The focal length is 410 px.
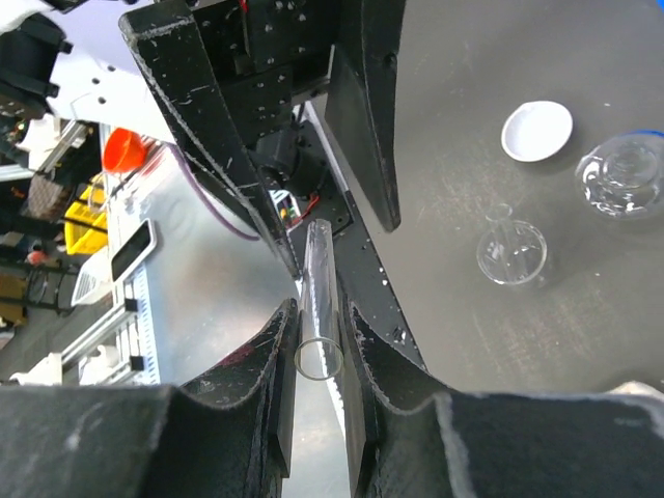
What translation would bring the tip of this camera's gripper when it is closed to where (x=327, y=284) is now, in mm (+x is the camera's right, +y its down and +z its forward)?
(2, -8, 9)

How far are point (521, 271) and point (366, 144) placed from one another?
11.39 inches

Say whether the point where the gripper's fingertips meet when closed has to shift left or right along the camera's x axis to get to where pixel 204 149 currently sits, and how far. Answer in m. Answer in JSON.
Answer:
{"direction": "left", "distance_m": 0.045}

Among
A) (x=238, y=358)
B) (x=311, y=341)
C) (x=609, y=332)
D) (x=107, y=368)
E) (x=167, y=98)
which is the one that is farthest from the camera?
(x=107, y=368)

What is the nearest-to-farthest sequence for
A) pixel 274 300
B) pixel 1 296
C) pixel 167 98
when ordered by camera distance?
pixel 167 98
pixel 274 300
pixel 1 296

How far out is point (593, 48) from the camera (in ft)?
1.356

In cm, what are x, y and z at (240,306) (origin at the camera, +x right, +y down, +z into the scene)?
(-14.3, 8.5, 63.6)

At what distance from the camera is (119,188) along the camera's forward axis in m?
0.961

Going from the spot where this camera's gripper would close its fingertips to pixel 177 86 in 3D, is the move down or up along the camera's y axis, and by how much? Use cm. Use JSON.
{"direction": "up", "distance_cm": 7.6}

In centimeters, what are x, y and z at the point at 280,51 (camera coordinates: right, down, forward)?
(-2.1, -8.3, 16.8)

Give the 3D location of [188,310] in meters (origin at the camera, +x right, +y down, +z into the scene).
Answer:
(-0.252, 0.102, 0.711)

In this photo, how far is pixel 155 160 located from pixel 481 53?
707 millimetres

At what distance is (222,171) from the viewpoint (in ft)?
0.535

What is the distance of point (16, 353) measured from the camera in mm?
3034

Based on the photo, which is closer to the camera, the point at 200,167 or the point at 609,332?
the point at 200,167

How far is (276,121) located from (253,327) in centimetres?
44.7

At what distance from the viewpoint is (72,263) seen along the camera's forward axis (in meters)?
2.776

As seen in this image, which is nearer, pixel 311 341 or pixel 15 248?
pixel 311 341

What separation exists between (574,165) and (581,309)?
14.3 cm

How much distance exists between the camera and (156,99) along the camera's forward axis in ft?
0.479

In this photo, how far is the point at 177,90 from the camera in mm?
138

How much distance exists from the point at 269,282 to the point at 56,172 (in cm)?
134.7

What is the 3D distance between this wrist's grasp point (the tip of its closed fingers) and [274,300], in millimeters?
457

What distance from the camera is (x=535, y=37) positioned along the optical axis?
0.451 meters

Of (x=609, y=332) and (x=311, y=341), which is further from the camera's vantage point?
(x=609, y=332)

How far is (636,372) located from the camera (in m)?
0.340

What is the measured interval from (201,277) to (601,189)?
0.594 metres
